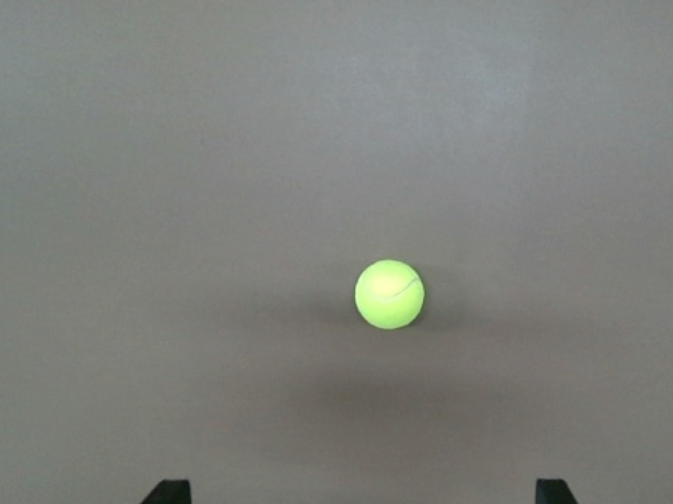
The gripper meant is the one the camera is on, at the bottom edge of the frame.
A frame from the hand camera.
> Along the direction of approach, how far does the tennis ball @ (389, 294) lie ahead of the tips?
approx. 36.9 centimetres
